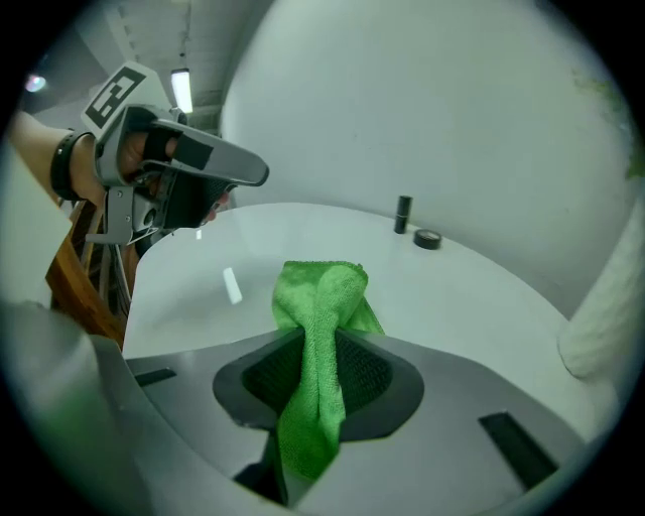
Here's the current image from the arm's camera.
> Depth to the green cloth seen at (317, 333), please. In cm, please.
Depth: 10.5 cm.
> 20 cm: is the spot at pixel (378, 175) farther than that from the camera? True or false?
true
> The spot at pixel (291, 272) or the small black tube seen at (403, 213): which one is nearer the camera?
That's the spot at pixel (291, 272).
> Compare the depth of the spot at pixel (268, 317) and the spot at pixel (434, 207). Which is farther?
The spot at pixel (434, 207) is further away.
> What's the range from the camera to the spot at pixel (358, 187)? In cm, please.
42.0 cm, roughly.
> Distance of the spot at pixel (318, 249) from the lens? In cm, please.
25.6 cm from the camera.
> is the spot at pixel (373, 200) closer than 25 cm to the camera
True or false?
false
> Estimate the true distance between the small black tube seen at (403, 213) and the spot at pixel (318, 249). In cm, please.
About 17.5 cm.
